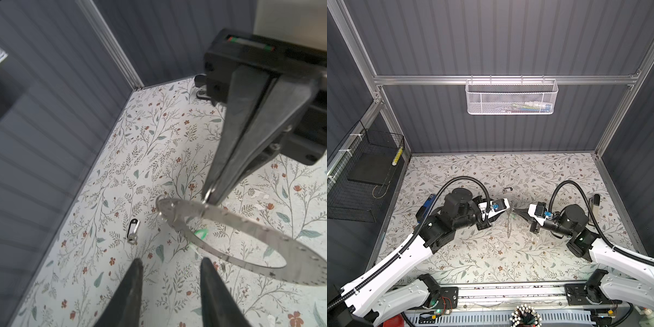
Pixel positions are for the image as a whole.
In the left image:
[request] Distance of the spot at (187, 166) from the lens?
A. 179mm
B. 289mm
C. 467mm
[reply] C. 467mm
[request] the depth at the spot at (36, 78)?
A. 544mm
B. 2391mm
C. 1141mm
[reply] A. 544mm
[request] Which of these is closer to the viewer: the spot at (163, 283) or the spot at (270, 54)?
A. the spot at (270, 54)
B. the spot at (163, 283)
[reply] A. the spot at (270, 54)
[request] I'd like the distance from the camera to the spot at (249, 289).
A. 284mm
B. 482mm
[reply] A. 284mm
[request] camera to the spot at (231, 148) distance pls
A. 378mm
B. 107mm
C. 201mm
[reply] B. 107mm
